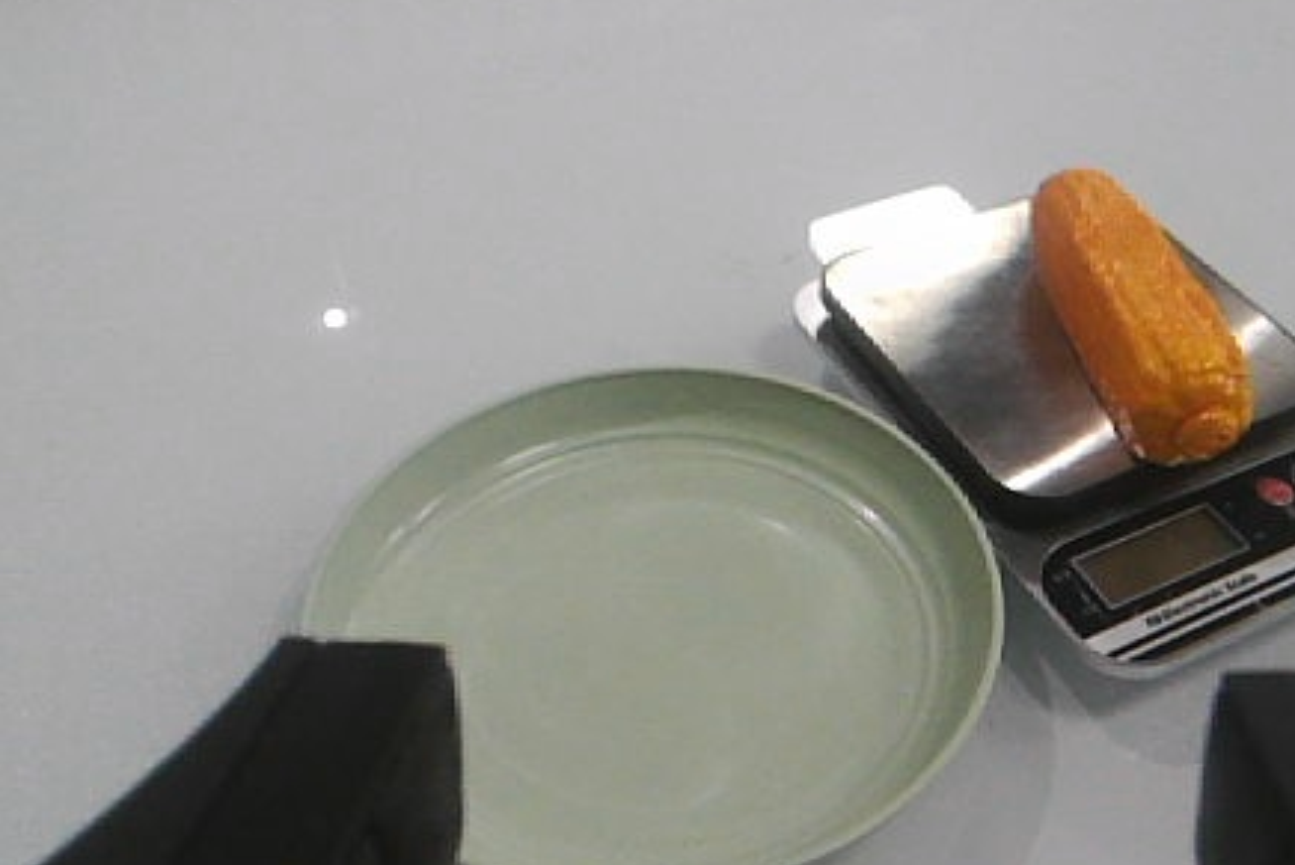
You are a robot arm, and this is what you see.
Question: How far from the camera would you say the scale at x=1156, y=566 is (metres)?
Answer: 0.441

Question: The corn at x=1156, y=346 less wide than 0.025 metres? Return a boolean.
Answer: False

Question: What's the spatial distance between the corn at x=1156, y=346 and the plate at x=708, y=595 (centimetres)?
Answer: 15.6

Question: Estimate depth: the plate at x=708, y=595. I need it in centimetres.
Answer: 44.6

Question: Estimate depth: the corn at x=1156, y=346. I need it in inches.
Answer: 17.2

